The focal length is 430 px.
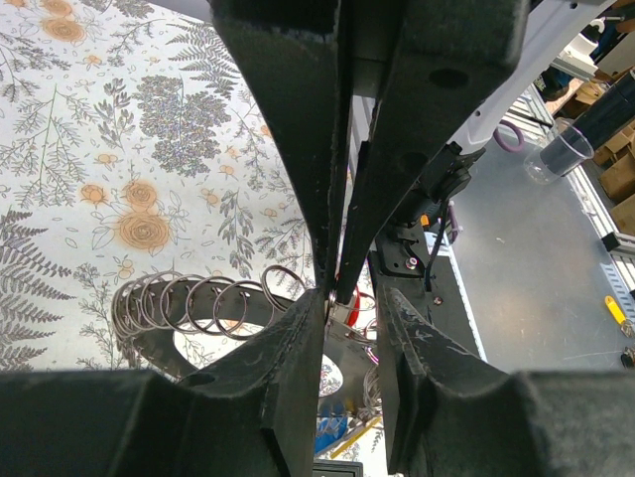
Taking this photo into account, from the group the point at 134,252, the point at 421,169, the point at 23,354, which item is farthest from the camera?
the point at 134,252

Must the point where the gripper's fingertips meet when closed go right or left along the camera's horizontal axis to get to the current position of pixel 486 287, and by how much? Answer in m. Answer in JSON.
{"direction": "right", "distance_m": 0.209}

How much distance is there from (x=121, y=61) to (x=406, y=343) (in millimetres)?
540

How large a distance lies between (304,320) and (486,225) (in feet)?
1.87

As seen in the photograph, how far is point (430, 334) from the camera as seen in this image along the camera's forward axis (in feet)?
0.32

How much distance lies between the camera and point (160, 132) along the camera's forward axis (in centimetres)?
47.6

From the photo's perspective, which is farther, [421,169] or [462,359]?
[421,169]

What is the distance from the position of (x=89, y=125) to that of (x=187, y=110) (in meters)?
0.11

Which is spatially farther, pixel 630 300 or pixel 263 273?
pixel 630 300

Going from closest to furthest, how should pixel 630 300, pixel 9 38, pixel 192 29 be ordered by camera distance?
pixel 9 38
pixel 192 29
pixel 630 300

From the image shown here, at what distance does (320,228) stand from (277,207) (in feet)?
1.16

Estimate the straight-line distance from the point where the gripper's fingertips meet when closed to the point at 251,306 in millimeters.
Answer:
252

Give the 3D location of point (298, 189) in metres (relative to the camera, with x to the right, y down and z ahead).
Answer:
(-0.005, -0.014, 0.120)

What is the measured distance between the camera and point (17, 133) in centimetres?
41.3

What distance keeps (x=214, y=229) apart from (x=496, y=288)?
36.5 cm

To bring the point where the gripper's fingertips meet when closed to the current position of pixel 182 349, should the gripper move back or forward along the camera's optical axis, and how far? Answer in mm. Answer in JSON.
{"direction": "forward", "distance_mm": 211}

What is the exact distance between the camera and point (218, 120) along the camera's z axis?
522mm

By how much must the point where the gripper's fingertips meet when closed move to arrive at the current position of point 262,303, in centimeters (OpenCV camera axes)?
(-6.1, 3.9, 24.4)

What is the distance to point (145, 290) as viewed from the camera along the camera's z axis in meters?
0.38

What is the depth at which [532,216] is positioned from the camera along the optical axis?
0.68 m

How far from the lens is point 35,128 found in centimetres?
42.2

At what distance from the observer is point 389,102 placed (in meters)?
0.09

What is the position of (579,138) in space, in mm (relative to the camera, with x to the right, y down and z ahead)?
(462, -176, 709)

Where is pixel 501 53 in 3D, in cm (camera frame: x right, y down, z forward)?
(3.0, -3.0, 6.6)

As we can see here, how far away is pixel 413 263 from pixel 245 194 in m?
0.21

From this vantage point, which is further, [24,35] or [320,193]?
[24,35]

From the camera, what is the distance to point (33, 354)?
1.044 ft
